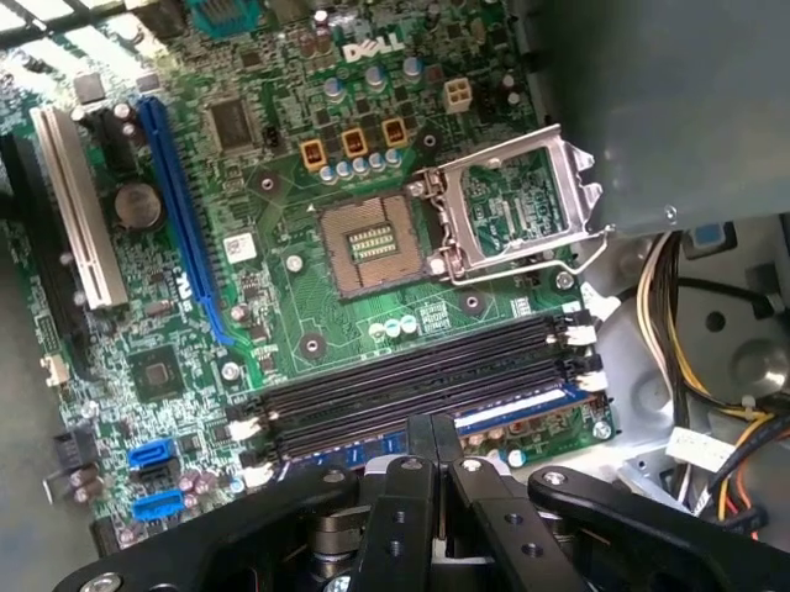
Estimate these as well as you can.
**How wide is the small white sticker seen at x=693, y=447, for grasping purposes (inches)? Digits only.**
0.5

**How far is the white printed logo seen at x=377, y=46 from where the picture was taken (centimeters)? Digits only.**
21.4

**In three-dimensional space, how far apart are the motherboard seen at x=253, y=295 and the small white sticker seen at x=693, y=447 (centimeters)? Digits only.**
19.9

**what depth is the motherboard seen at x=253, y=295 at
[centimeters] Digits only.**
21.9

